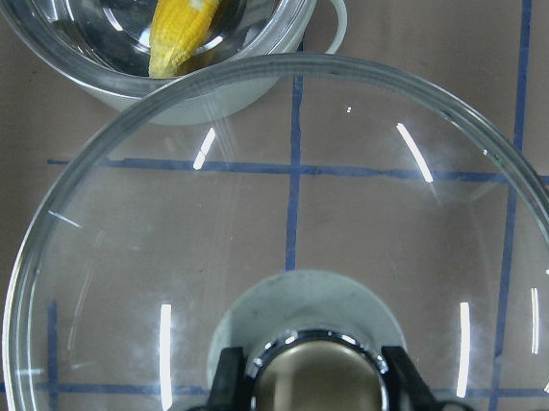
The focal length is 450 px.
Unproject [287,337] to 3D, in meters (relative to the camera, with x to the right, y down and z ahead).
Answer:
(0.004, 0.040, 0.135)

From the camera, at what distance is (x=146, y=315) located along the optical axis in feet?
1.418

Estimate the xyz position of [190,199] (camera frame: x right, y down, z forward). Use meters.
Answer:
(-0.084, -0.006, 0.450)

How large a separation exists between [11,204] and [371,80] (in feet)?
1.351

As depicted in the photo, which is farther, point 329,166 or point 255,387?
point 329,166

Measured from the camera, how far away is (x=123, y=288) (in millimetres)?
431

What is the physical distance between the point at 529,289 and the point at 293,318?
443 millimetres

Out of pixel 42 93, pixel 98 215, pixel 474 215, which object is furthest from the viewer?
pixel 474 215

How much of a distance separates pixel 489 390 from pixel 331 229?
259 millimetres

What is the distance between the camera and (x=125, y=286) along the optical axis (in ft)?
1.415

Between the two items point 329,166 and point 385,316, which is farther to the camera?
point 329,166

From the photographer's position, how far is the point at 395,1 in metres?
0.462

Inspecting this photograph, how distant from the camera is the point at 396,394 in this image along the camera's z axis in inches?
5.32

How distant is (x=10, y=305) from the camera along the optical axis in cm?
17.9

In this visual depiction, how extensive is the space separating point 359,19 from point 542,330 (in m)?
0.396

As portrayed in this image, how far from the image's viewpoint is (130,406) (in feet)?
1.450

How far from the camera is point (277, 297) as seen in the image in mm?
152

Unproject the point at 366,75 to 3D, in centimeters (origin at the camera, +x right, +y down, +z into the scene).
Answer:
(4.0, -5.6, 19.3)

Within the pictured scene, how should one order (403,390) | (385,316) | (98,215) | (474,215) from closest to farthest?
1. (403,390)
2. (385,316)
3. (98,215)
4. (474,215)

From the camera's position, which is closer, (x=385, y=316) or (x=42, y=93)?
(x=385, y=316)

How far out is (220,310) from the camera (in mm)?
445

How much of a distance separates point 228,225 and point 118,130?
0.937ft

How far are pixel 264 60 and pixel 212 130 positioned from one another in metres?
0.267
